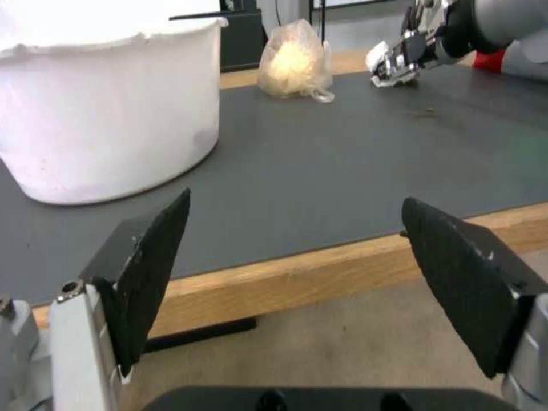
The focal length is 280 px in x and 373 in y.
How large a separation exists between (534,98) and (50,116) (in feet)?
1.63

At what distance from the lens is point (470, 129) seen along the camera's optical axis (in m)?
0.28

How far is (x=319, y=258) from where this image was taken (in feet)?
0.54

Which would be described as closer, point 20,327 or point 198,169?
point 20,327

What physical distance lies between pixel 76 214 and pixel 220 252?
0.406 ft

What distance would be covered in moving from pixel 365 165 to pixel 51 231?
245 millimetres

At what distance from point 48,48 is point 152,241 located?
0.435 feet

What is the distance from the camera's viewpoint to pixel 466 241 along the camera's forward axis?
0.09m

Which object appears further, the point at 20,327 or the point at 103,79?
the point at 103,79

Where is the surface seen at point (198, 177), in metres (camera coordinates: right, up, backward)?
(-0.065, 0.019, -0.244)

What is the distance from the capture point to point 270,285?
16.2 centimetres

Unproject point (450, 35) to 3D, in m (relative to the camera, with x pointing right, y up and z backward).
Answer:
(0.211, 0.155, -0.329)

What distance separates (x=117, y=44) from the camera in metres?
0.17

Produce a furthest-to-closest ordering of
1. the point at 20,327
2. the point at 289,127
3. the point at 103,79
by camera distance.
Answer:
the point at 289,127 > the point at 103,79 > the point at 20,327

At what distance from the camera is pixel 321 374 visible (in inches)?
39.45

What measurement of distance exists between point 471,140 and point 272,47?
27.6 centimetres

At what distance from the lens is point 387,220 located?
7.22 inches

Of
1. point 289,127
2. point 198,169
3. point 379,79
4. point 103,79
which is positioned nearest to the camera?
point 103,79

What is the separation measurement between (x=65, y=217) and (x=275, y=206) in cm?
15.8

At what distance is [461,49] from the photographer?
330 mm

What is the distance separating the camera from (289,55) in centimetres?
39.8

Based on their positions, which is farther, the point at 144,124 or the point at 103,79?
the point at 144,124

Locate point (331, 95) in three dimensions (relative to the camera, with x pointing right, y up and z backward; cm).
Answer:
(8.2, 11.8, -39.1)
